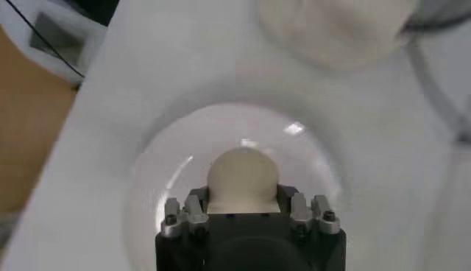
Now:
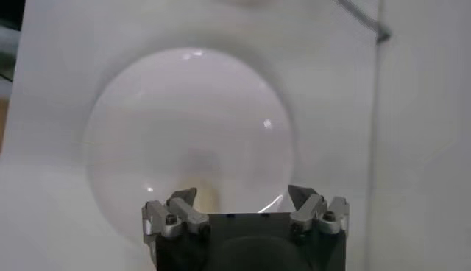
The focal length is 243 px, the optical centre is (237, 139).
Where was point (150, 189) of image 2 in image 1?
hidden
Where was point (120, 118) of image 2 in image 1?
[174, 158]
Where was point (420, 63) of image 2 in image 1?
out of view
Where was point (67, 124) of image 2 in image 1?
[119, 151]
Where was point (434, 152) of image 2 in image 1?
out of view
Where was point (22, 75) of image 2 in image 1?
[89, 91]
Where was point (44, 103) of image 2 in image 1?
[102, 124]
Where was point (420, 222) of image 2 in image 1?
out of view
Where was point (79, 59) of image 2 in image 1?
[147, 85]
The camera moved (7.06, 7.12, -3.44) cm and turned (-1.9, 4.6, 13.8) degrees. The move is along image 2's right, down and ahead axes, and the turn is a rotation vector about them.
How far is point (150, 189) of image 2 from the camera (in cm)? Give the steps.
Match in image 1: hidden, so can't triangulate
Depth ≈ 37.8 cm
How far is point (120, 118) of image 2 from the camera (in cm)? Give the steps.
Match in image 1: (174, 158)
Lens distortion: small
Without the rotation = (174, 158) rotated by (1.9, -4.6, -13.8) degrees = (159, 167)
Disparity in y = 167 − 118 = 49 px
Pixels from centre = 167 − 139 = 28 px
Depth = (focal length × move down − pixels from centre × move ahead) / disparity = (243 × 7.12 − 28 × (-3.44)) / 49 = (1730.16 − (-96.32)) / 49 = 1826.48 / 49 = 37.3 cm
